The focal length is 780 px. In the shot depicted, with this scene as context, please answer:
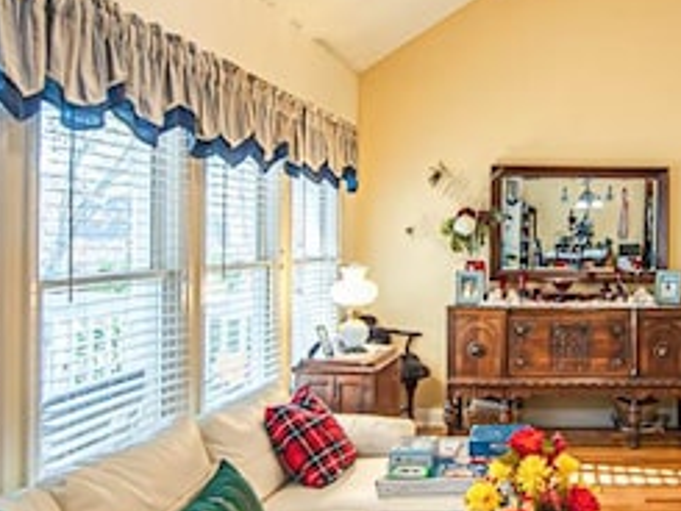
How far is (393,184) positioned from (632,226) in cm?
187

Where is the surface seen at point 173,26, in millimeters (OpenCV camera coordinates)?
(-616, -925, 3408)

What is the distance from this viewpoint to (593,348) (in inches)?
204

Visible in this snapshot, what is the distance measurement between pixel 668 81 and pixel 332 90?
250 cm

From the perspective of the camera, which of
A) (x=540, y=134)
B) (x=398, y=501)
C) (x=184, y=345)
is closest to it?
(x=398, y=501)

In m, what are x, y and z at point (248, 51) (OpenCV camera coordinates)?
(-0.41, -1.03, 4.15)

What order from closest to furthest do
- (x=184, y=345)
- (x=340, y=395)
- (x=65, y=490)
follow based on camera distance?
(x=65, y=490) < (x=184, y=345) < (x=340, y=395)

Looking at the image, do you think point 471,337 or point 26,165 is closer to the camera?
point 26,165

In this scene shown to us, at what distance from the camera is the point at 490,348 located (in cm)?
534

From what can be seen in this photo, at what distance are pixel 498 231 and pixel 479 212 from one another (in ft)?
0.69

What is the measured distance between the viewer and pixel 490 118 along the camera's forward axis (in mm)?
5876

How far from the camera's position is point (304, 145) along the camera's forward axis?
15.4ft

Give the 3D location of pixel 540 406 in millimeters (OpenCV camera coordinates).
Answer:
(1516, 1147, 5699)

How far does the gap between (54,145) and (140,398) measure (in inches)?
43.0

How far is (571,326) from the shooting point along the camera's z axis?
5.21 meters

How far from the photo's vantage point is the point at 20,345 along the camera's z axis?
2.70 meters

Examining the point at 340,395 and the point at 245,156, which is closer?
the point at 245,156

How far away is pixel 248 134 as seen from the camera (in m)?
3.90

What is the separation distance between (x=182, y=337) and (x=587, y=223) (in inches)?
124

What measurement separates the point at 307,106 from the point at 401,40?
5.17ft

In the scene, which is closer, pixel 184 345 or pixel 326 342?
pixel 184 345

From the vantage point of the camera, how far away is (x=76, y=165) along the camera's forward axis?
305 centimetres

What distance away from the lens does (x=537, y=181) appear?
570cm
